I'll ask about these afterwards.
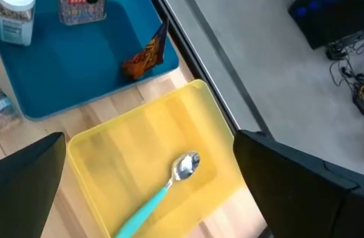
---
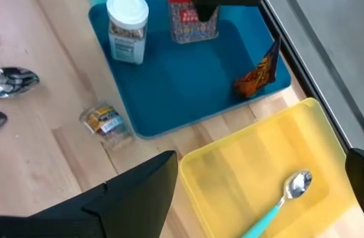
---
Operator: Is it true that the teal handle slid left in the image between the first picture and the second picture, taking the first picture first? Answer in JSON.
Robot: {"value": "no"}
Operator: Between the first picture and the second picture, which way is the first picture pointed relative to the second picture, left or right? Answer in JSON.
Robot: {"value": "right"}
